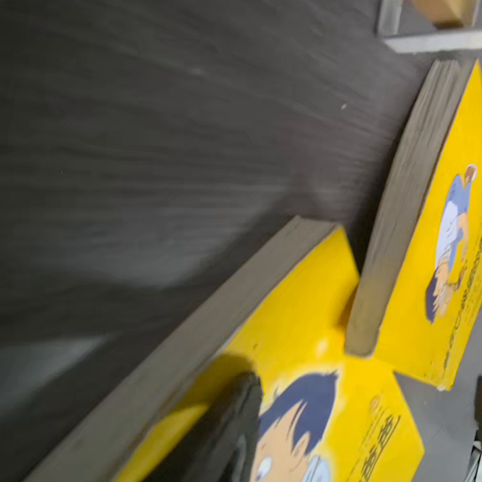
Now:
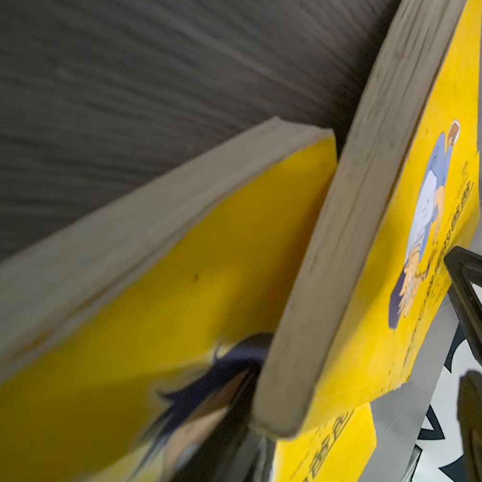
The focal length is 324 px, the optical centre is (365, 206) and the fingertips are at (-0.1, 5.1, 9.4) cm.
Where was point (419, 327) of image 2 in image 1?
[457, 335]
